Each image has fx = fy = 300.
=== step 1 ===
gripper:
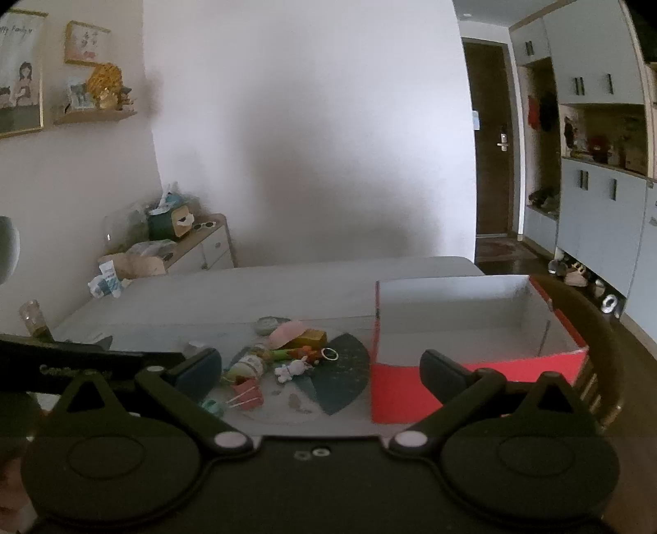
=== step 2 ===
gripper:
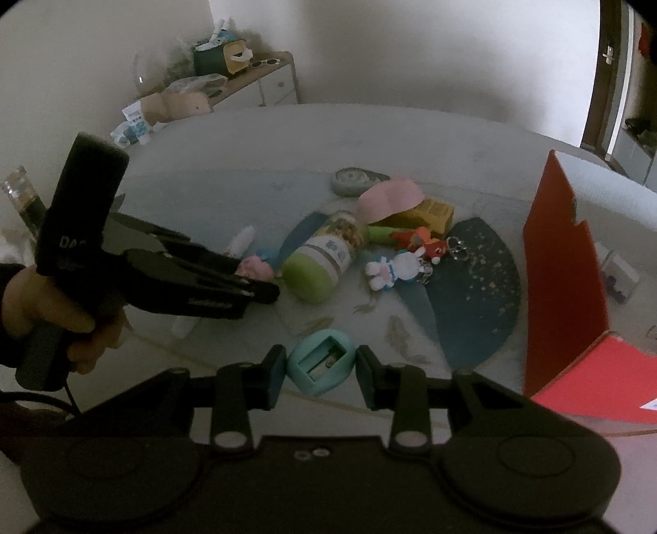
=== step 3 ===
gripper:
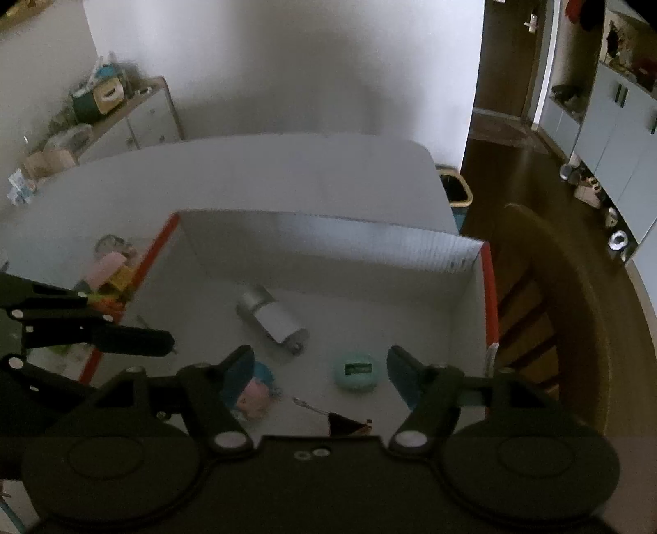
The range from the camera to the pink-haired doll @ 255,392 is 236 millimeters.
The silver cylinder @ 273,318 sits 258 millimeters from the camera.
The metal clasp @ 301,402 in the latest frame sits 245 millimeters from the camera.
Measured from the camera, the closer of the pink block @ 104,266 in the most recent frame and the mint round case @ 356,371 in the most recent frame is the mint round case.
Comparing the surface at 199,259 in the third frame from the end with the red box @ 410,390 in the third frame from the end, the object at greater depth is the surface at 199,259 in the third frame from the end.
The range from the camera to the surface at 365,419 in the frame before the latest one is 199 millimeters.
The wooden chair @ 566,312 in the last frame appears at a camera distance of 264 millimeters.
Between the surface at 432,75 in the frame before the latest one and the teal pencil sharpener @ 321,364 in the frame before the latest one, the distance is 1157 millimeters.
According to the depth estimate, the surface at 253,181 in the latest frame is 440 millimeters from the camera.
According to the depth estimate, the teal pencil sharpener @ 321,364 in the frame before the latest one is 120 millimeters from the camera.
